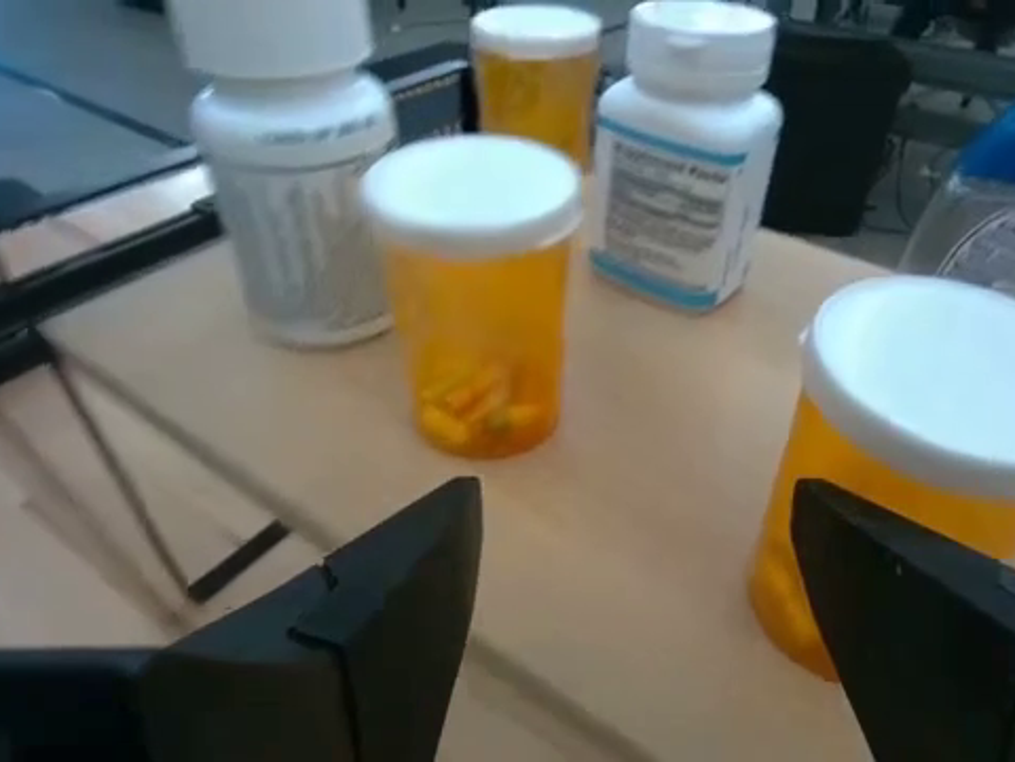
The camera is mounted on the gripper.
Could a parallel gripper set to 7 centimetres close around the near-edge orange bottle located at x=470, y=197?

Yes

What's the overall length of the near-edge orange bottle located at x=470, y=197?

7.5 centimetres

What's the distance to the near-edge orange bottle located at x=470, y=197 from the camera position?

13.5 centimetres

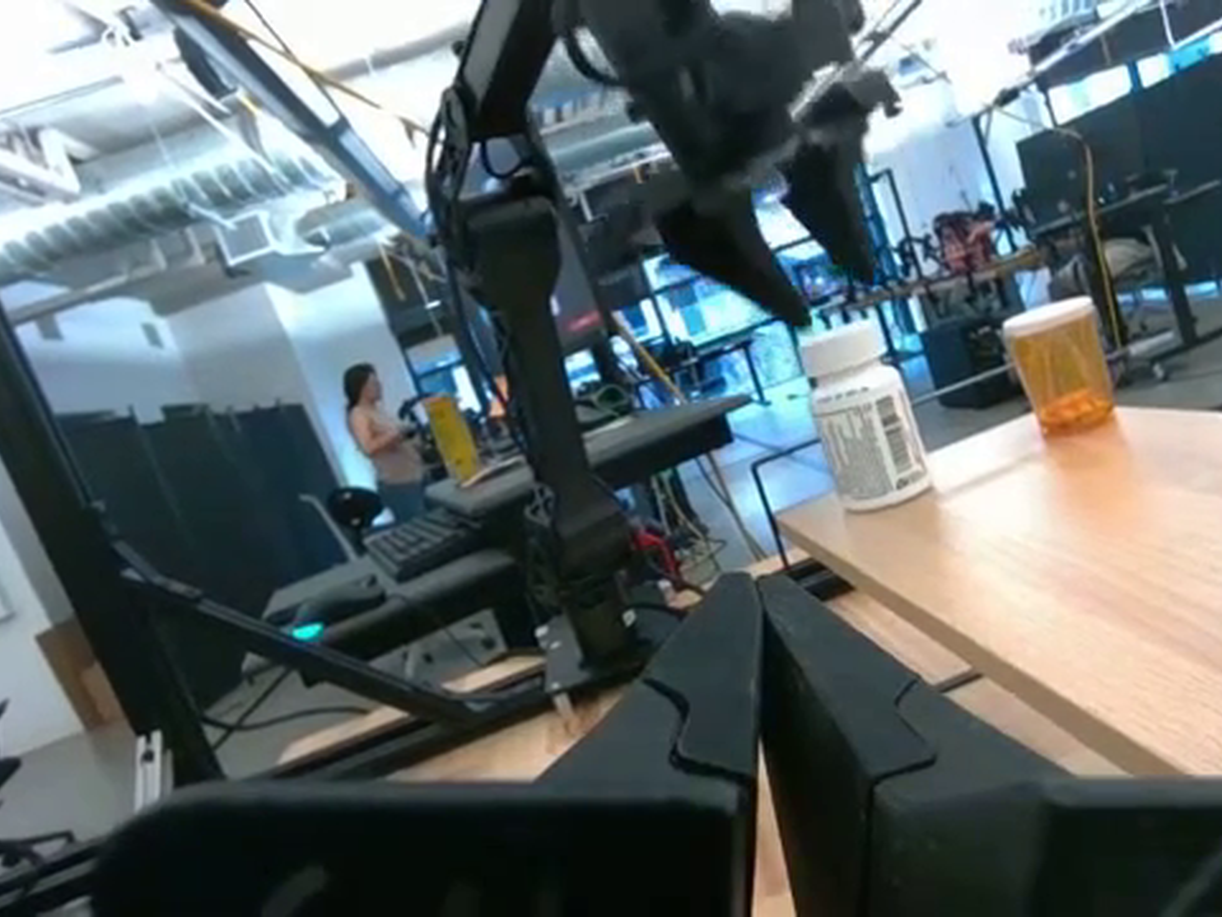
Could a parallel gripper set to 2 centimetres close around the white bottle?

No

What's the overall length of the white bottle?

9.4 centimetres

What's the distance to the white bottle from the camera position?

41.9 centimetres

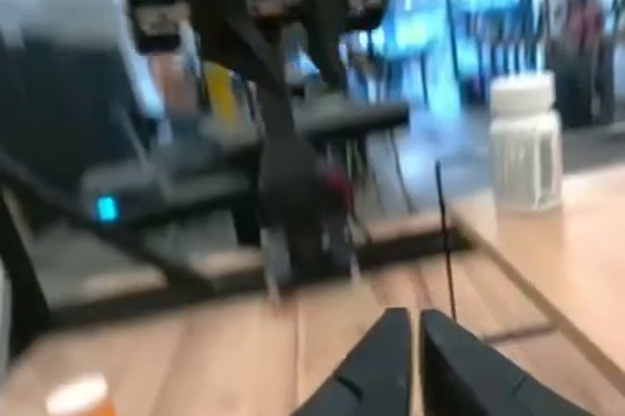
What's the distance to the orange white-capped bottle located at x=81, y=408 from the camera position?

39.8 centimetres

